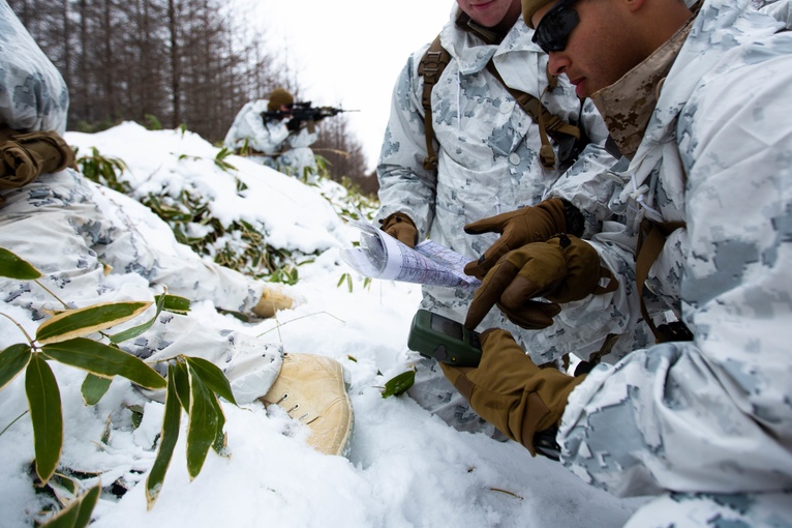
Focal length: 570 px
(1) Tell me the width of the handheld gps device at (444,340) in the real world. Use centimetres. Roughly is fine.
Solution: That'd be about 6 centimetres.
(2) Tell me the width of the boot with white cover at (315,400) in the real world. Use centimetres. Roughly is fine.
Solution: That'd be about 11 centimetres.
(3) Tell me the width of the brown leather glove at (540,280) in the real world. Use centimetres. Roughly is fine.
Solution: That'd be about 12 centimetres.
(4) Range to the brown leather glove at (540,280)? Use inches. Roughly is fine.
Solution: Roughly 34 inches from the viewpoint.
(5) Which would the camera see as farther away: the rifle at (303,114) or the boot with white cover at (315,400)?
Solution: The farther one is the rifle.
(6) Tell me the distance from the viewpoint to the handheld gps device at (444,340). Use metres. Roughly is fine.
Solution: About 0.87 metres from the camera.
